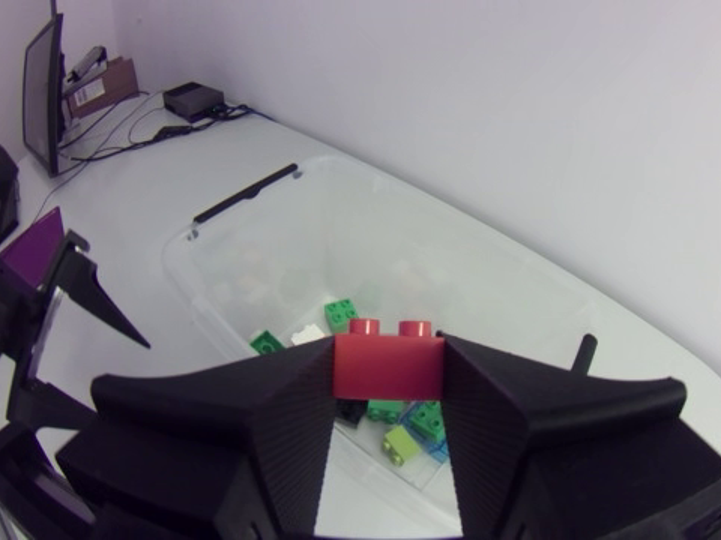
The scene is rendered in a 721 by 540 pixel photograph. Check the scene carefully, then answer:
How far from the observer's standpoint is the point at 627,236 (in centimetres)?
37.6

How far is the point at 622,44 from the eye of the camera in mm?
240

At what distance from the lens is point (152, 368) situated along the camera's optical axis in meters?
0.34

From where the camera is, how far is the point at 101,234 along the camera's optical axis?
49.0 centimetres

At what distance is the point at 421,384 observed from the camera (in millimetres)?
93

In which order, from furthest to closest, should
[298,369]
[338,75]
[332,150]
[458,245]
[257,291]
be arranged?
[332,150]
[338,75]
[257,291]
[458,245]
[298,369]

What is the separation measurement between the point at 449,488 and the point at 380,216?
0.880ft

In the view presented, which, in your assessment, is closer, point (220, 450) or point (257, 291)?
point (220, 450)

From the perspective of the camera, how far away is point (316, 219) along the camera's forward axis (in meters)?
0.34

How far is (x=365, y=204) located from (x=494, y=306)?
145 millimetres

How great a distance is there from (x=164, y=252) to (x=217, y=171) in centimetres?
45.0

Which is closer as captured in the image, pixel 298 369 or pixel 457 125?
pixel 298 369

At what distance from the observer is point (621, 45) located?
0.24m

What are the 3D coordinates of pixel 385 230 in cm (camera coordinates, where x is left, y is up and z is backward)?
(-2.2, 3.6, -30.6)

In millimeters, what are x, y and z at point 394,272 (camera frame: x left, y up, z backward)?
(-32, -2, -324)

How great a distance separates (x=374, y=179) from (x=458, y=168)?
28.5 centimetres

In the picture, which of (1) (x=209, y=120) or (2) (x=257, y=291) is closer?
(2) (x=257, y=291)

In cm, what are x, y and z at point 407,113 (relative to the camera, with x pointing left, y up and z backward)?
(-7.5, 26.1, -52.3)

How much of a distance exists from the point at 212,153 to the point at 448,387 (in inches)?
28.86

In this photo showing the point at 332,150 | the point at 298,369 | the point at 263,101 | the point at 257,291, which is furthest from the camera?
the point at 263,101

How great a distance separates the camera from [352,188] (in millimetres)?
308

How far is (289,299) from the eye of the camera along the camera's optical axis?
368mm

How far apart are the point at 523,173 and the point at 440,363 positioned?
17.66 inches
